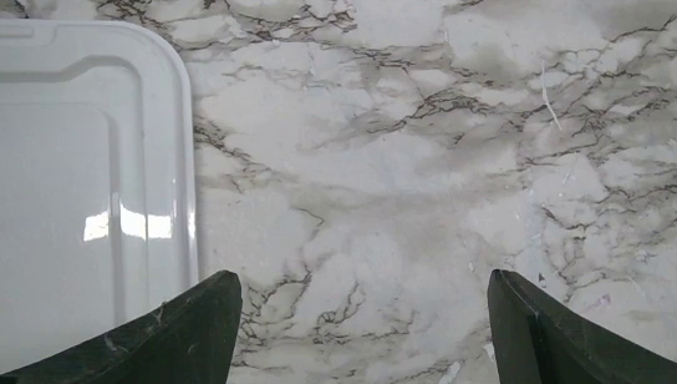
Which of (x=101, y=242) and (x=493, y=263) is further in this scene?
(x=493, y=263)

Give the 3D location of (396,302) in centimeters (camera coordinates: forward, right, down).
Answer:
(26.6, 2.9, 5.5)

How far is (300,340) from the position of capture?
10.21 inches

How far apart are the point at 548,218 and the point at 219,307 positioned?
205mm

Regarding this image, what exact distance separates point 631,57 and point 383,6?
0.15m

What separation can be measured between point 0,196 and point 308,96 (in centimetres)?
14.1

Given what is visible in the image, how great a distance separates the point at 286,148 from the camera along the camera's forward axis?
273 millimetres

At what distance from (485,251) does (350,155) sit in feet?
0.28

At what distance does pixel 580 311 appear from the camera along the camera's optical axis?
27.3cm

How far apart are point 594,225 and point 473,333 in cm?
9.0

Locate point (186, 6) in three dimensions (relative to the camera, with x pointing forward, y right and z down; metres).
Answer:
(0.280, -0.075, -0.092)

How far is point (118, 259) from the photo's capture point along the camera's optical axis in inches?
9.57

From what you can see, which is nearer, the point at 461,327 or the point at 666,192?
the point at 461,327

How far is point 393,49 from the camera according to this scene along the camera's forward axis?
0.937 ft

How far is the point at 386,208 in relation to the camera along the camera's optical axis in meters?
0.27

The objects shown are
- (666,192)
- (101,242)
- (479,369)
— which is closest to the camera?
(101,242)

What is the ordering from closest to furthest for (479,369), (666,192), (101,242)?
(101,242)
(479,369)
(666,192)

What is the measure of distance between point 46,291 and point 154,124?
0.08 metres

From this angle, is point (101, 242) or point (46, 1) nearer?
point (101, 242)

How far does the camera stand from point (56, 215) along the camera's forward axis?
24.3cm

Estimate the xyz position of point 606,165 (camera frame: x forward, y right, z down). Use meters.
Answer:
(0.286, 0.149, -0.015)

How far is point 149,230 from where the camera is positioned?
9.74 inches

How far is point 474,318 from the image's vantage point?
0.27 meters
